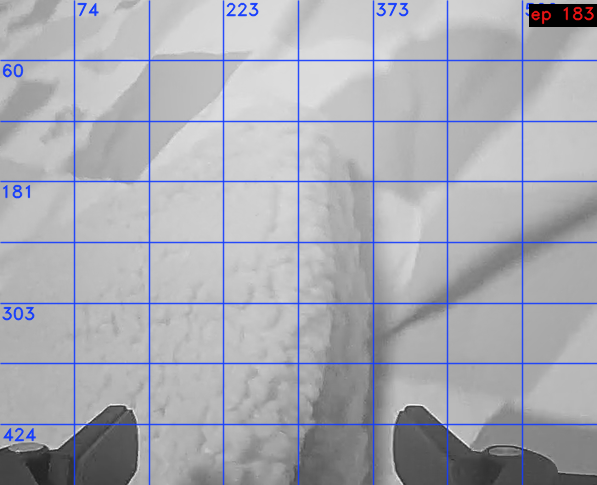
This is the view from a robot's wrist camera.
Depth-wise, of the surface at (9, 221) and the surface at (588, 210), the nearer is the surface at (588, 210).
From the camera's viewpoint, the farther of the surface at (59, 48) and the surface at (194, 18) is the surface at (59, 48).
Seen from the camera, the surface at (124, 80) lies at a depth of 53 centimeters.
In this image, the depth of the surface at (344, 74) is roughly 37 centimeters.
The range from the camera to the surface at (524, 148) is 28 centimeters.
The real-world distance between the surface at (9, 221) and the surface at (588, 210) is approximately 47 centimeters.
